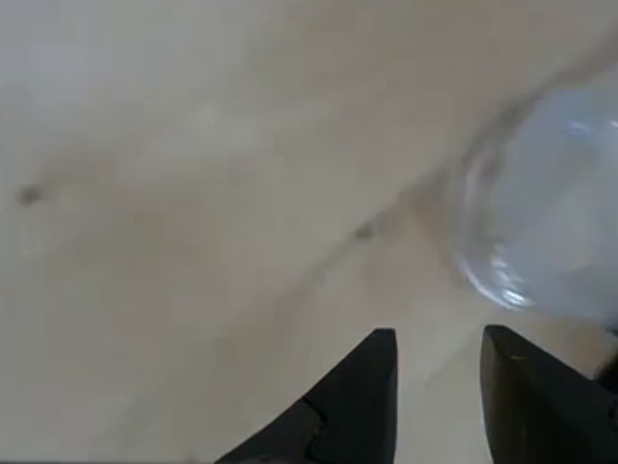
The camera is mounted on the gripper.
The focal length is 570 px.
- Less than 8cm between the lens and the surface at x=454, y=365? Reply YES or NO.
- NO
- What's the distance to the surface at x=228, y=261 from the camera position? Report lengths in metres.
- roughly 0.136m
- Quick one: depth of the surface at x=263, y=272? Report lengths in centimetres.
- roughly 13.9cm
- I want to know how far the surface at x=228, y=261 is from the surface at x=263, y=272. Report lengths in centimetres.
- roughly 0.9cm
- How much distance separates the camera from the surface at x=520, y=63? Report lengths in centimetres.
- roughly 16.5cm
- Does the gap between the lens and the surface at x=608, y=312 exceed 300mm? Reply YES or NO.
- NO
